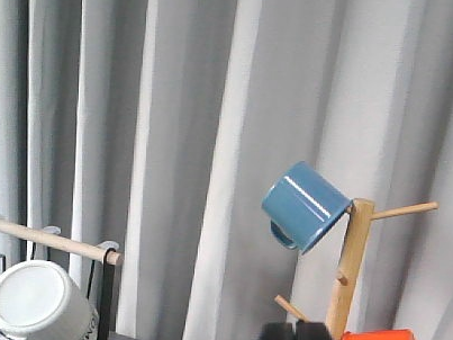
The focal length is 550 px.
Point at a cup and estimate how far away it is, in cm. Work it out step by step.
Location: (301, 203)
Opposite edges: (273, 184), (326, 231)
Apparent size = √((326 − 273)² + (231 − 184)²) = 71 px
Real size ≈ 7.1 cm
Depth = focal length × real size / apparent size = 550 × 7.1 / 71 = 55.0 cm
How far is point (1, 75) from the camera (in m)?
0.71
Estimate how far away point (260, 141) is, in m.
0.67
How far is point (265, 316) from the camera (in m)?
0.75
